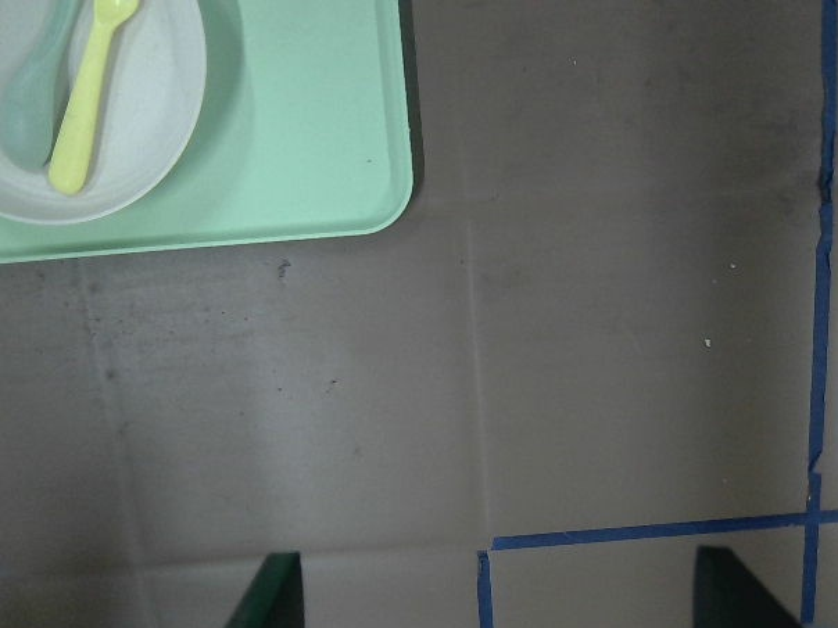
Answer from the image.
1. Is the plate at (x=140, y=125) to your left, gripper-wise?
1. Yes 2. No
1
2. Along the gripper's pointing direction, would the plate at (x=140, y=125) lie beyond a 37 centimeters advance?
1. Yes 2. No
2
